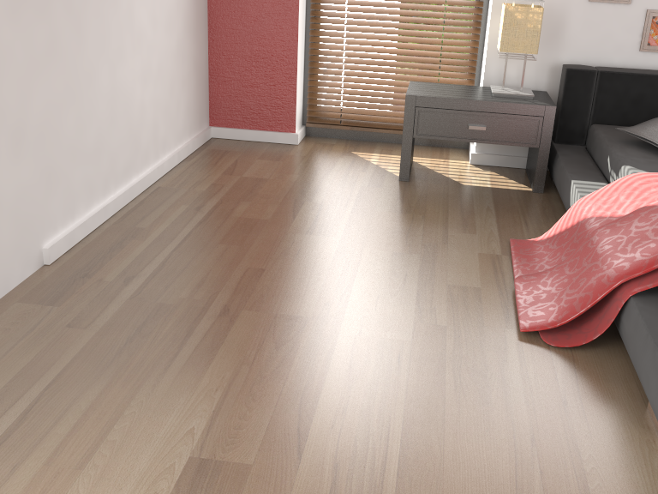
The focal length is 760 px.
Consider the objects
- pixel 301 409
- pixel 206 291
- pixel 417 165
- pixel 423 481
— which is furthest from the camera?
pixel 417 165

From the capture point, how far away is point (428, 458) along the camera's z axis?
5.65ft

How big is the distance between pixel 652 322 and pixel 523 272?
732 millimetres

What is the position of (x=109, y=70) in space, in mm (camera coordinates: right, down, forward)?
(-854, -685, 2973)

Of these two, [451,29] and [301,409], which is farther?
[451,29]

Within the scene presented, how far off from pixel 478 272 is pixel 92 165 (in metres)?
1.50

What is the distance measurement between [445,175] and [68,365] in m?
2.33

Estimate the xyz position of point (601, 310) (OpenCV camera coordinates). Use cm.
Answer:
(81, 19, 226)

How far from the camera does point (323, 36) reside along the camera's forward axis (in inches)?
169

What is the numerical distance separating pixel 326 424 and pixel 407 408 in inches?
8.6

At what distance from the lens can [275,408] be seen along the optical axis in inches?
74.0

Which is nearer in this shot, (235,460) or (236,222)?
(235,460)

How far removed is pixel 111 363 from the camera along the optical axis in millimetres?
2047

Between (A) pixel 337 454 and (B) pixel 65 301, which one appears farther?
(B) pixel 65 301

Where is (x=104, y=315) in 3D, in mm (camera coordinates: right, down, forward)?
(-674, 204, 2299)

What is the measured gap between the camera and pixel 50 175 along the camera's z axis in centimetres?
260

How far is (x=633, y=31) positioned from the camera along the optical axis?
12.2 ft

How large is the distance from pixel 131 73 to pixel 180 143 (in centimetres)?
73

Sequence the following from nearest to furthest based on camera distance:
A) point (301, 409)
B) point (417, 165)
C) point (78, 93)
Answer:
1. point (301, 409)
2. point (78, 93)
3. point (417, 165)

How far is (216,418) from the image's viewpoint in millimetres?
1831

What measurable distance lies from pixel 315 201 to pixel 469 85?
136 centimetres

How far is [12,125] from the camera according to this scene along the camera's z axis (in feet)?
7.67

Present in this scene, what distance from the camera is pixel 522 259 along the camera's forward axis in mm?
2802
